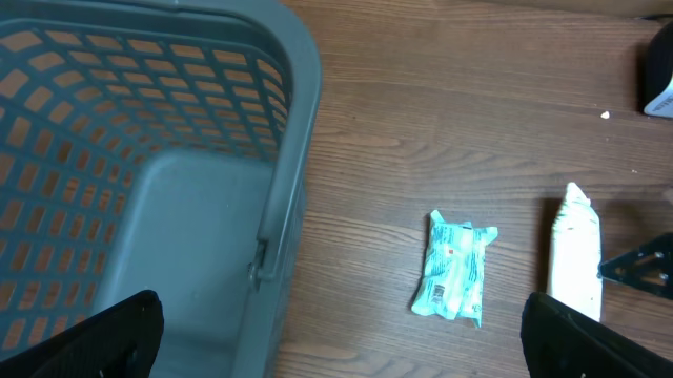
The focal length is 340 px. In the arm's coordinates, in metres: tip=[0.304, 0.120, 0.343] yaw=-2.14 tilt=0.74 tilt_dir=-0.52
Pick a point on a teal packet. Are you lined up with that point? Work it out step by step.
Teal packet: at (449, 294)
Spot straight below the gripper: (348, 293)
Gap right in the image ~ 0.119 m
Gap up in the image ~ 0.000 m
Image right, in the arm's axes = (cos(yaw), sin(yaw)) = (cos(-2.14), sin(-2.14)) = (-0.539, -0.842)
Image up, in the arm's axes = (-sin(yaw), cos(yaw)) = (0.842, -0.539)
Move = gap right * image right + gap up * image up = 0.119 * (-0.539, -0.842) + 0.000 * (0.842, -0.539) = (-0.064, -0.100) m
Goal = tip + move = (0.304, 0.120) + (-0.064, -0.100) = (0.240, 0.020) m
Length of the move = sqrt((-0.064)**2 + (-0.100)**2) = 0.119 m
Lined up (within 0.02 m)? 0.119 >= 0.02, so no
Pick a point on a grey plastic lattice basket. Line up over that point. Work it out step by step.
Grey plastic lattice basket: at (160, 90)
Spot straight below the gripper: (348, 293)
Gap right in the image ~ -0.175 m
Gap up in the image ~ 0.184 m
Image right, in the arm's axes = (cos(yaw), sin(yaw)) = (cos(-2.14), sin(-2.14)) = (-0.539, -0.842)
Image up, in the arm's axes = (-sin(yaw), cos(yaw)) = (0.842, -0.539)
Move = gap right * image right + gap up * image up = -0.175 * (-0.539, -0.842) + 0.184 * (0.842, -0.539) = (0.249, 0.048) m
Goal = tip + move = (0.304, 0.120) + (0.249, 0.048) = (0.553, 0.168) m
Length of the move = sqrt(0.249**2 + 0.048**2) = 0.254 m
Lined up before moving (within 0.02 m)? 0.254 >= 0.02, so no
